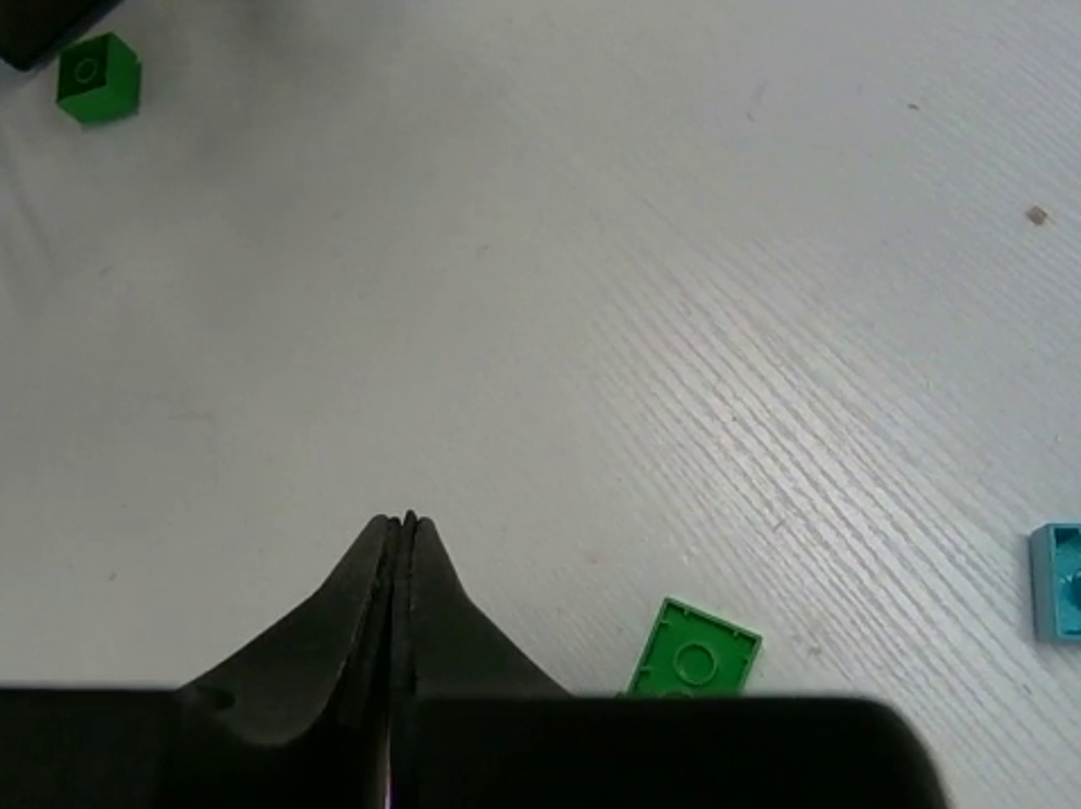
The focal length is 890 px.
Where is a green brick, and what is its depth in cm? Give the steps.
Pixel: (699, 653)
Opposite edges: (646, 644), (742, 684)
Span in pixels = √((742 - 646)² + (684 - 644)²) = 104 px
Actual span ≈ 3.1 cm
Depth = focal length × actual span / span in pixels = 890 × 3.1 / 104 = 26.5 cm
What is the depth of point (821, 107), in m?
0.32
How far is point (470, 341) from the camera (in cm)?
34.4
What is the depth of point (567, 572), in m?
0.31
